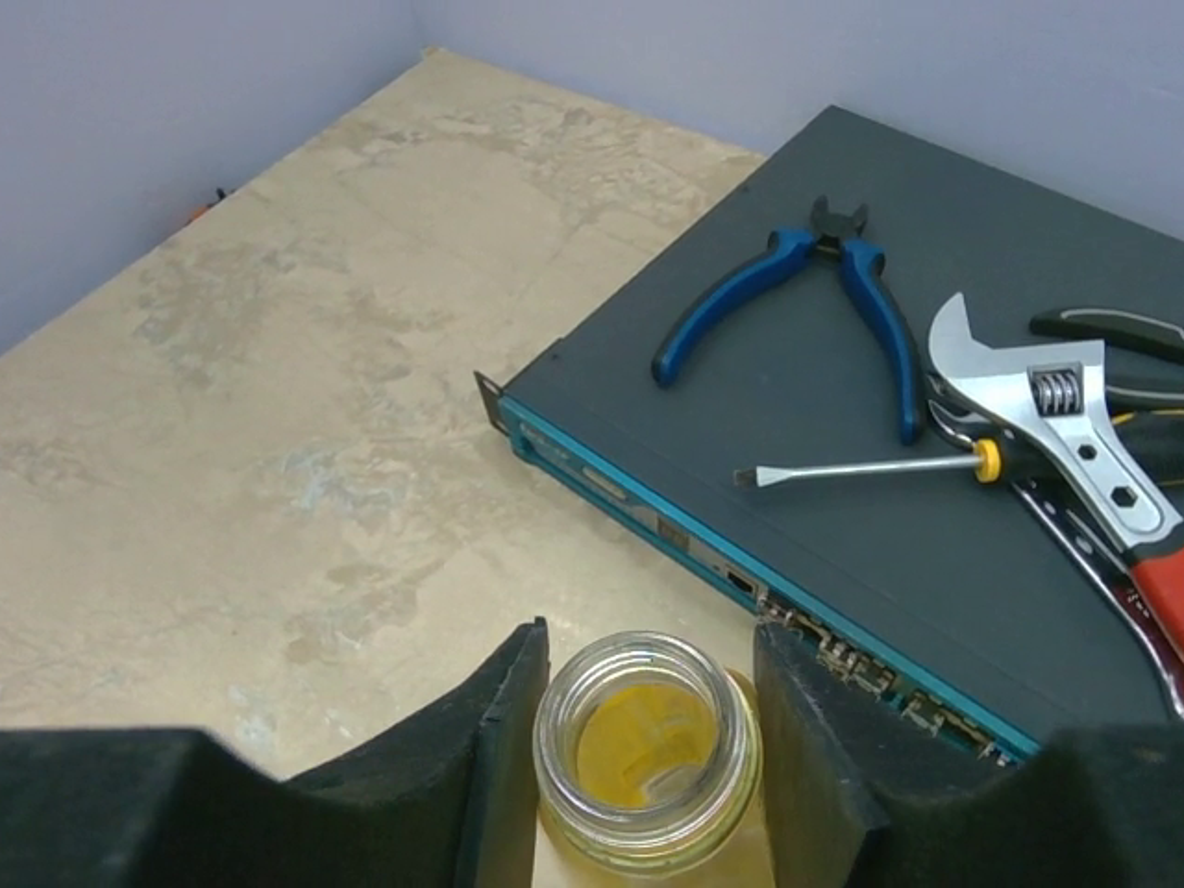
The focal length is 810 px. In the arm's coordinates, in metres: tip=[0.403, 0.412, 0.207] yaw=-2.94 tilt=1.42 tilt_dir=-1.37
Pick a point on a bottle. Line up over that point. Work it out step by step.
Bottle: at (644, 726)
Where the gripper would land: (676, 876)
Error right in the image ≈ -0.001 m
Error up in the image ≈ -0.020 m (as if seen from straight overhead; perspective puts the point's pixel above the landing spot)
Image right, in the arm's axes = (cos(yaw), sin(yaw)) = (cos(-2.94), sin(-2.94)) = (-0.980, -0.200)
Image up, in the arm's axes = (-sin(yaw), cos(yaw)) = (0.200, -0.980)
Move = error right × image right + error up × image up = -0.001 × (-0.980, -0.200) + (-0.020) × (0.200, -0.980) = (-0.003, 0.020) m
Target = tip + move = (0.403, 0.412) + (-0.003, 0.020) = (0.400, 0.432) m
Distance to move = √((-0.003)² + 0.020²) = 0.02022 m
Lined up to begin with (within 0.02 m)? 0.02022 ≥ 0.02, so no
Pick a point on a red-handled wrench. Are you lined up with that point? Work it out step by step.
Red-handled wrench: at (1031, 387)
Where the gripper would land: (676, 876)
Error right in the image ≈ 0.145 m
Error up in the image ≈ 0.152 m
Image right, in the arm's axes = (cos(yaw), sin(yaw)) = (cos(-2.94), sin(-2.94)) = (-0.980, -0.200)
Image up, in the arm's axes = (-sin(yaw), cos(yaw)) = (0.200, -0.980)
Move = error right × image right + error up × image up = 0.145 × (-0.980, -0.200) + 0.152 × (0.200, -0.980) = (-0.112, -0.178) m
Target = tip + move = (0.403, 0.412) + (-0.112, -0.178) = (0.291, 0.234) m
Distance to move = √((-0.112)² + (-0.178)²) = 0.210 m
Lined up (within 0.02 m)? 0.210 ≥ 0.02, so no
